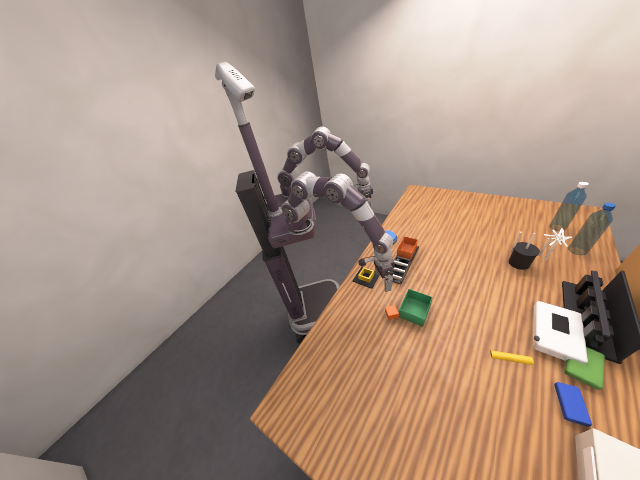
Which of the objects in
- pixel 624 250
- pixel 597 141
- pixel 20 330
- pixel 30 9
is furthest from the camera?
pixel 624 250

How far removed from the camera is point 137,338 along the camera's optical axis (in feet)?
6.292

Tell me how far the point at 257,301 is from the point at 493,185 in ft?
7.942

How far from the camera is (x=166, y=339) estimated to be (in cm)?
211.9

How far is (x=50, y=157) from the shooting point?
51.45 inches

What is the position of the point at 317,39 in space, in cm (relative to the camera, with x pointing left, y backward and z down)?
(2.3, -214.9, -184.1)

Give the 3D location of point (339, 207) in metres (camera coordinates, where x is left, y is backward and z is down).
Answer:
(-0.273, -3.271, -0.454)

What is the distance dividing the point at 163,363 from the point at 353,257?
1.935m

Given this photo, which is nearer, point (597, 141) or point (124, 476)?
point (124, 476)

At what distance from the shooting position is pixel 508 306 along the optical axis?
104.9cm

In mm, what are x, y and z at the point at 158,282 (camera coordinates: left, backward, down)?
(1343, -1946, 353)

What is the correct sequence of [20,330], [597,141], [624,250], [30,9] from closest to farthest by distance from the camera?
[30,9], [20,330], [597,141], [624,250]

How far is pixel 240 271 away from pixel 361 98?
2.184 m

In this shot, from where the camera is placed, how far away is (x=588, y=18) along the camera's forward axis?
1322 millimetres

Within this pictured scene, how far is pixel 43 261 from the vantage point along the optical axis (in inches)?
54.38

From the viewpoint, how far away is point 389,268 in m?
0.944

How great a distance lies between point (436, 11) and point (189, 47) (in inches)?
70.14

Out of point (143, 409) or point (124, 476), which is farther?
point (143, 409)

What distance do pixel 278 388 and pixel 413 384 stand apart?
0.533 meters

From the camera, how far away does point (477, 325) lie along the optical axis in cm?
101.0

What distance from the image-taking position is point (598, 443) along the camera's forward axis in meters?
0.626

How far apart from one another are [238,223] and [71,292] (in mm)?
1316

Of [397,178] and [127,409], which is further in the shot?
[397,178]
